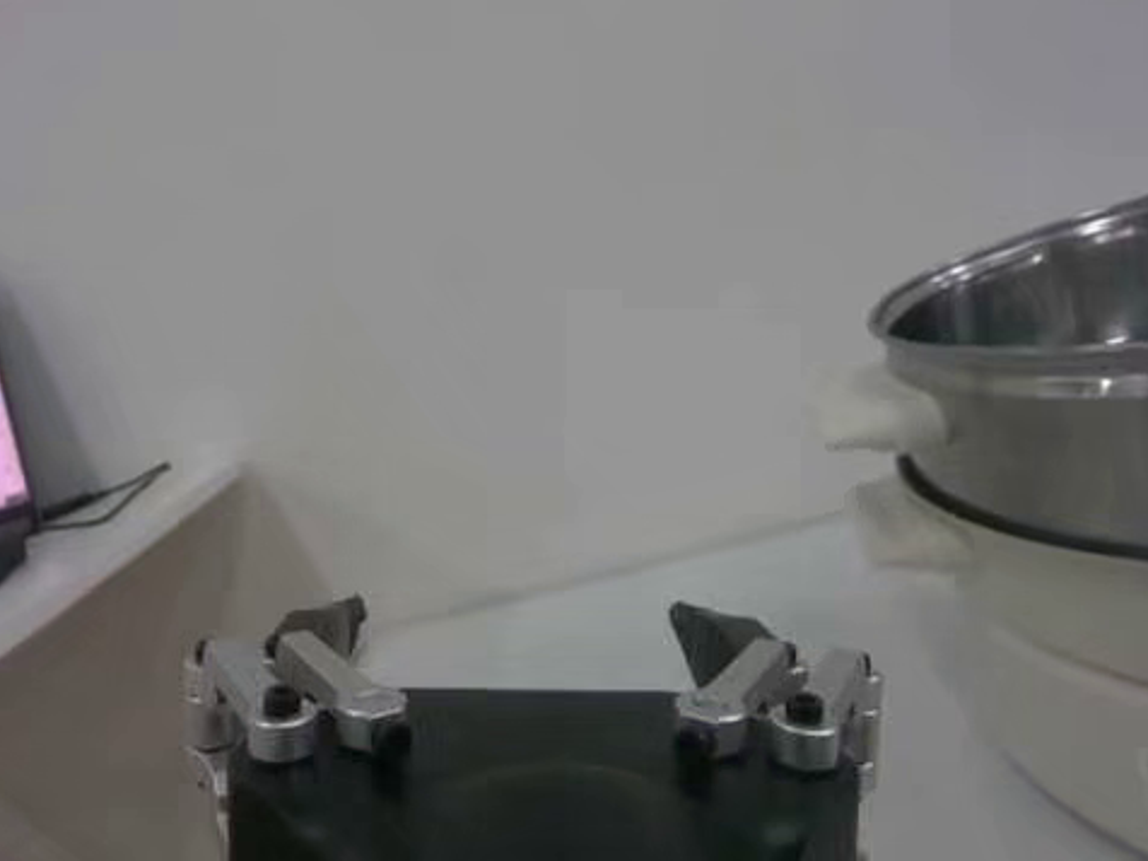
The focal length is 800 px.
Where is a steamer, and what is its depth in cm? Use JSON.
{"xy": [1093, 459], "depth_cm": 25.8}
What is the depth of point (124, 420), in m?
0.761
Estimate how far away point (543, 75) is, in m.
0.630
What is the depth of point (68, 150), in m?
0.703
